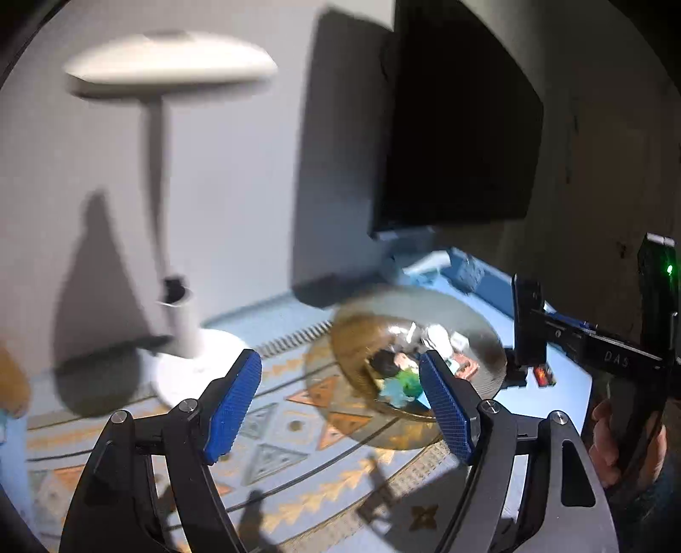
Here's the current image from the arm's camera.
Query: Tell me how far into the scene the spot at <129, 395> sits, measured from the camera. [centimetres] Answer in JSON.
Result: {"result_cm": 26.2}
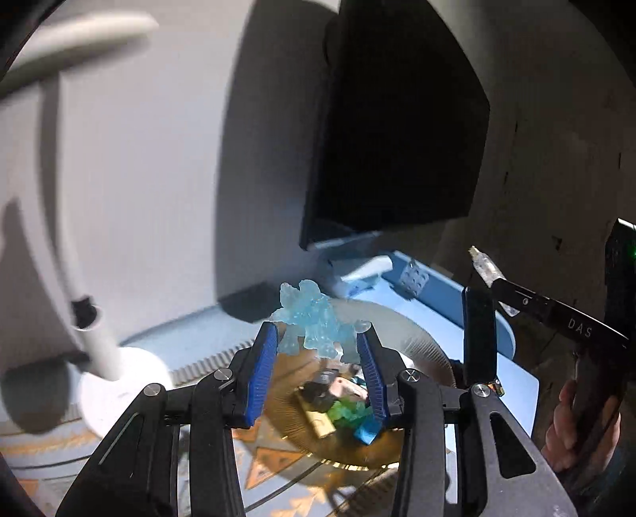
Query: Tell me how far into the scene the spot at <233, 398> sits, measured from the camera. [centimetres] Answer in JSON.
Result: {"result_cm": 6.8}
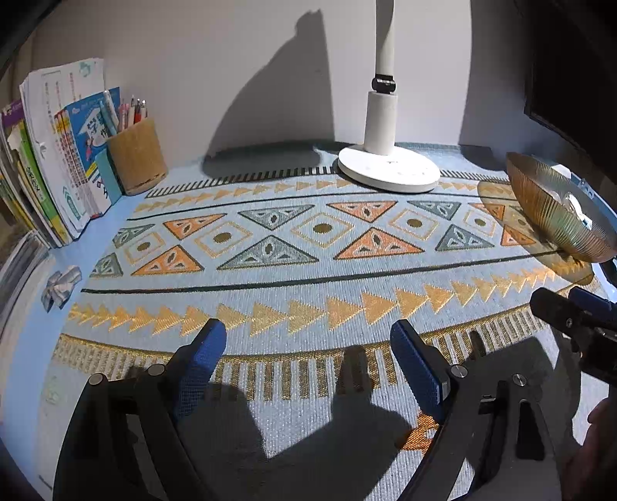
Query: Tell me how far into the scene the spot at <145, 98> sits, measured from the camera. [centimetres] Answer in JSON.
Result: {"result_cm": 28.1}
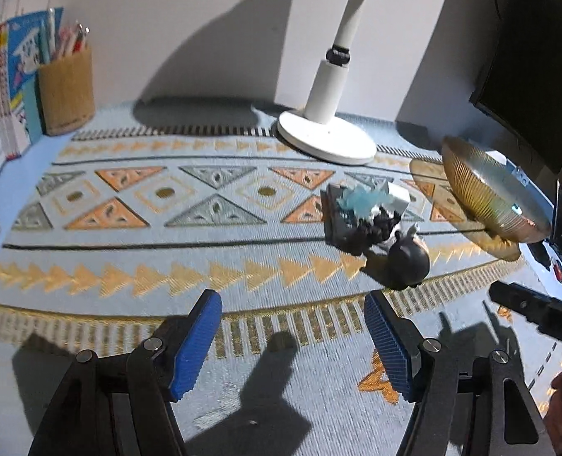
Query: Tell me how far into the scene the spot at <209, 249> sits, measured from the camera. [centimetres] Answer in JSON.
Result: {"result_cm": 18.4}
